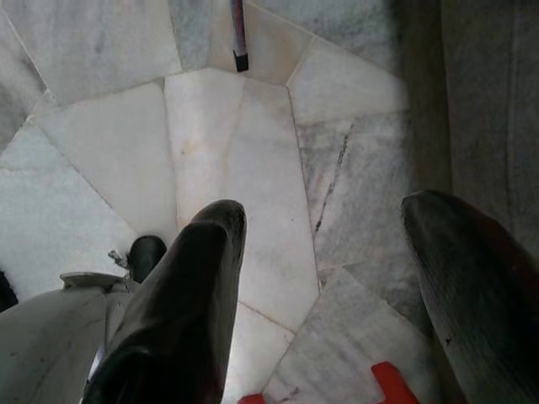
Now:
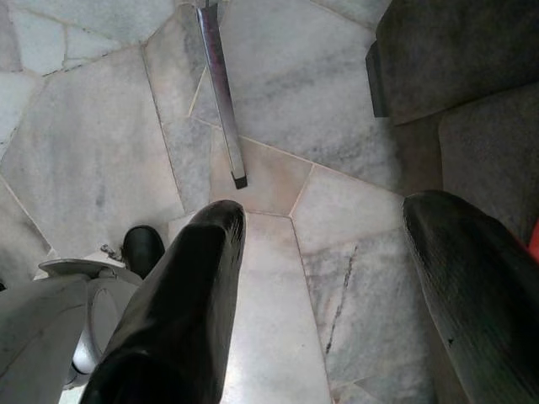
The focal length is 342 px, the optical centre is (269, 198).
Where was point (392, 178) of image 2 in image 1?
[392, 60]
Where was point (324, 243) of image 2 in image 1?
[320, 117]
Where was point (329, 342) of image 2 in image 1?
[319, 220]
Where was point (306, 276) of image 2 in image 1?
[300, 148]
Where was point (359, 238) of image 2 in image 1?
[355, 116]
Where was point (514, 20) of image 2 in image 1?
out of view
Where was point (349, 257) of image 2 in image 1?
[345, 135]
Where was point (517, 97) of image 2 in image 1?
out of view
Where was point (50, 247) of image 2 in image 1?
[46, 87]
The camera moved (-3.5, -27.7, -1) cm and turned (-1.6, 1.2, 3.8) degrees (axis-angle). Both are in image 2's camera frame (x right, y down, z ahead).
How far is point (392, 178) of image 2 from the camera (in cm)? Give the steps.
Match in image 1: (392, 60)
Lens distortion: small
Without the rotation = (392, 60) rotated by (1.6, -1.2, -3.8) degrees = (376, 42)
Parallax in y = 42 - 178 = -136 px
Pixels from centre = 42 - 198 = -156 px
Depth = (focal length * move down - pixels from centre * move ahead) / parallax = (342 * (-27.7) - (-156) * (-1)) / (-136) = (-9473.4 - 156) / (-136) = -9629.4 / (-136) = 70.8 cm
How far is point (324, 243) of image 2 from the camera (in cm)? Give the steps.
Match in image 1: (320, 117)
Lens distortion: small
Without the rotation = (320, 117) rotated by (1.6, -1.2, -3.8) degrees = (307, 104)
Parallax in y = 104 - 243 = -139 px
Pixels from centre = 104 - 198 = -94 px
Depth = (focal length * move down - pixels from centre * move ahead) / parallax = (342 * (-27.7) - (-94) * (-1)) / (-139) = (-9473.4 - 94) / (-139) = -9567.4 / (-139) = 68.8 cm
